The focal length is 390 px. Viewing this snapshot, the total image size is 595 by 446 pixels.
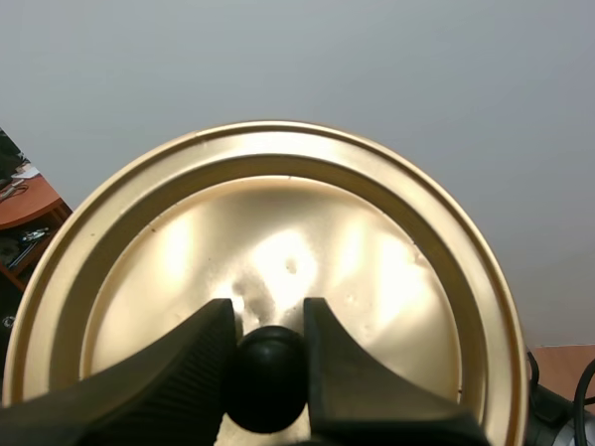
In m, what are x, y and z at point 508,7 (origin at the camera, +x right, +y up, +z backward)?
(0.177, 0.182, -0.313)

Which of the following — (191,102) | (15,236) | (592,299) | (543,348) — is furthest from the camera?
(15,236)

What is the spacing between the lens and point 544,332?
55.9 centimetres

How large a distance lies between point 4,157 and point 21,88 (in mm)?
1411

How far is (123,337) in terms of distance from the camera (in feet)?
0.475

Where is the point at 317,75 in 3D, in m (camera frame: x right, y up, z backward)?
(0.020, 0.144, -0.374)

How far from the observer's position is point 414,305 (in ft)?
0.461

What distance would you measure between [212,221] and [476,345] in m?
0.106

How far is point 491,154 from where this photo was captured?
15.68 inches

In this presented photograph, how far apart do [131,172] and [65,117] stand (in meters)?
0.371

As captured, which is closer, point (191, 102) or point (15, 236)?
point (191, 102)

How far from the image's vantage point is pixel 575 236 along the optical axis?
0.445 metres

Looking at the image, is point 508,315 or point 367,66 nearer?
point 508,315

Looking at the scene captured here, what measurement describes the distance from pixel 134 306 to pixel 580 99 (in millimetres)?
412

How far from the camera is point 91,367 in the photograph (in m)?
0.143

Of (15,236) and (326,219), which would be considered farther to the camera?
(15,236)

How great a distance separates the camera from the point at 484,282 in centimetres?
13.1

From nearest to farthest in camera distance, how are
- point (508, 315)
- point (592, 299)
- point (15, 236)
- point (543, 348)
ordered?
point (508, 315)
point (592, 299)
point (543, 348)
point (15, 236)

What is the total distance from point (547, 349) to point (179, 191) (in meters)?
0.635

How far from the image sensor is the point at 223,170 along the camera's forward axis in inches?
5.89

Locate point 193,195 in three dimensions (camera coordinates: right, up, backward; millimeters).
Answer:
(-41, 11, -153)

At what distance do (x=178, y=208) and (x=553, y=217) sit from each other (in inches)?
17.47

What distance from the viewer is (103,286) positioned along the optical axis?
0.485 feet
